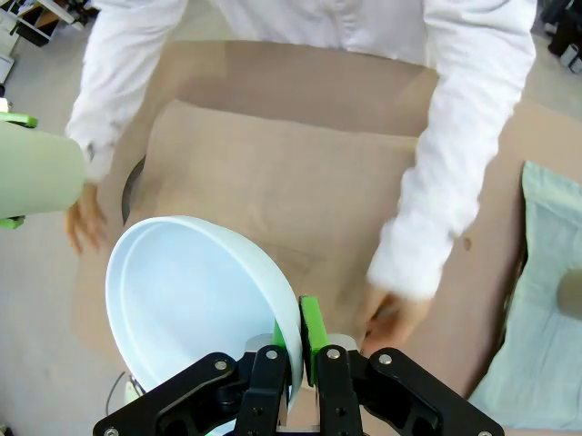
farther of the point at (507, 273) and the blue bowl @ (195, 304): the point at (507, 273)
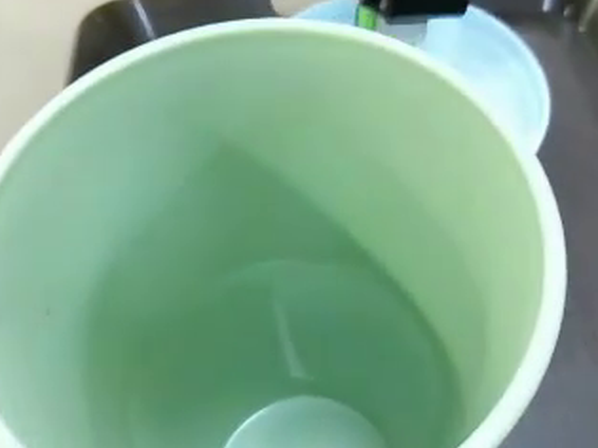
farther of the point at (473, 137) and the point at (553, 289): the point at (473, 137)
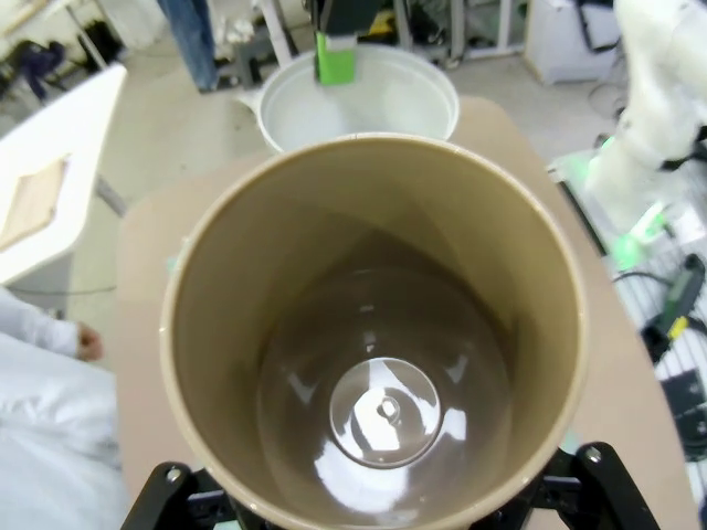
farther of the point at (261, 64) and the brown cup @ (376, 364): the point at (261, 64)
